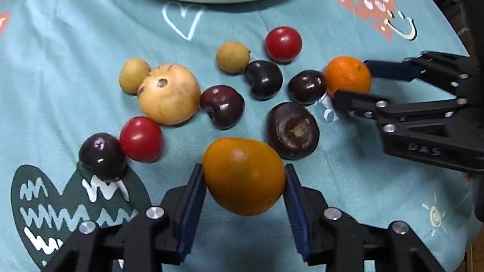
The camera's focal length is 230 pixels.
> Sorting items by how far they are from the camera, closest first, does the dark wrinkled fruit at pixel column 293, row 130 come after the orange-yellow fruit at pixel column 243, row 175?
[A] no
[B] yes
B
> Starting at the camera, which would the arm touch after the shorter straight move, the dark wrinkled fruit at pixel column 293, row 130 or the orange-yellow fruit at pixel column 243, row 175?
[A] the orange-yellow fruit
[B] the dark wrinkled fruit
A
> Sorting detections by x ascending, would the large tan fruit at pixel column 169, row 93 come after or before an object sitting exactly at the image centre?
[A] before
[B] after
A
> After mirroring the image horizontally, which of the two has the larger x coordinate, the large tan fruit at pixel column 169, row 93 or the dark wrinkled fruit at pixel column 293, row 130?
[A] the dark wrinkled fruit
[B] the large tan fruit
B
